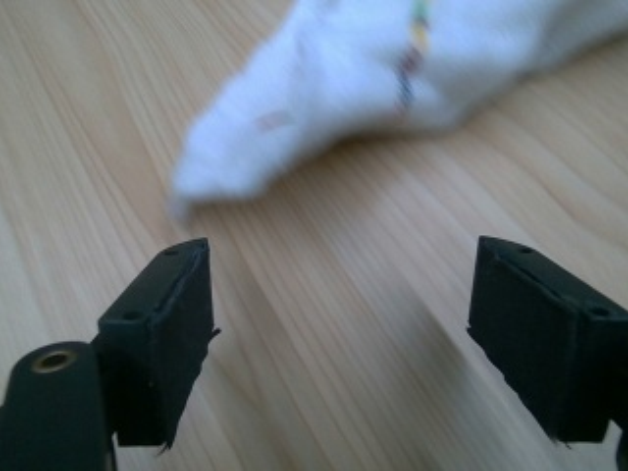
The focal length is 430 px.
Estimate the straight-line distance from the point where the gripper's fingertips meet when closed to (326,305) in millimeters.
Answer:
12

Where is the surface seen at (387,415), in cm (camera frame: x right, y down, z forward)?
(1.8, 4.5, 10.6)

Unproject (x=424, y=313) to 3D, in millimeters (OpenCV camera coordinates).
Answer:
(30, 21, 118)

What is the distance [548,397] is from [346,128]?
0.300 ft

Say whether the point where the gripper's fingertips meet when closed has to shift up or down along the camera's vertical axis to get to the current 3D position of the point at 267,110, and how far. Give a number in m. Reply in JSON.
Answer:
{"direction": "up", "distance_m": 0.047}

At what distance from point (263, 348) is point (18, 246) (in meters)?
0.080

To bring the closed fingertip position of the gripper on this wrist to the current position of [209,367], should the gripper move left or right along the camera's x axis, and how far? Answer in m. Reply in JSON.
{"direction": "left", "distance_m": 0.034}

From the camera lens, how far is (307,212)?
5.15 inches

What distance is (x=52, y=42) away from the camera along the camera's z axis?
0.533 feet

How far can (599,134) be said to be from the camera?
0.485ft

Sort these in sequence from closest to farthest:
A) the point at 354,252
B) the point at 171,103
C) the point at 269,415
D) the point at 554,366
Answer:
the point at 554,366
the point at 269,415
the point at 354,252
the point at 171,103

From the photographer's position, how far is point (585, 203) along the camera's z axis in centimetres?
13.5

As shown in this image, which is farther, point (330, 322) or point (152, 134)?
point (152, 134)

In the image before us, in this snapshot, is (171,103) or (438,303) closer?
(438,303)

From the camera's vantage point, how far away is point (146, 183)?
0.134m

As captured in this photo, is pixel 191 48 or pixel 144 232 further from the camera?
pixel 191 48

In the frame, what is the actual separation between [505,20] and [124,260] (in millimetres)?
141

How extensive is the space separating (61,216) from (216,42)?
87 millimetres

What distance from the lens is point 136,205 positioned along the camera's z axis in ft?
0.429

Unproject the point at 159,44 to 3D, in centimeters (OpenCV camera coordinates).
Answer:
(-6.0, -7.4, 16.3)

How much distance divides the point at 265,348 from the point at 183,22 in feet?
0.440

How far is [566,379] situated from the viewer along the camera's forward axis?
0.067 meters

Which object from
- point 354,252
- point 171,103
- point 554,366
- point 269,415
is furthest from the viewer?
point 171,103

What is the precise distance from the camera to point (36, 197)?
131mm

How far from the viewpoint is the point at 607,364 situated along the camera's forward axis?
6.5 centimetres

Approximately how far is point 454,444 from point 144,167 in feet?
0.393

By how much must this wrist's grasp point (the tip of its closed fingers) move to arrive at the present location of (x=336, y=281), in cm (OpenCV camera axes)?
(0.0, 0.5, 0.9)
